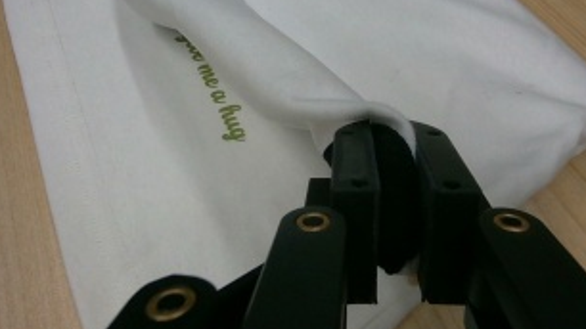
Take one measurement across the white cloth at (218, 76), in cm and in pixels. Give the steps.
Physical span ≈ 21.7 cm
Edges: (32, 123), (515, 2)
Span in pixels = √((515 − 32)² + (123 − 2)²) = 498 px
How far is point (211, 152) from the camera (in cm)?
16.2
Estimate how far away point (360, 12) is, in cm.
19.6
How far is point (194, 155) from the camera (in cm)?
16.1
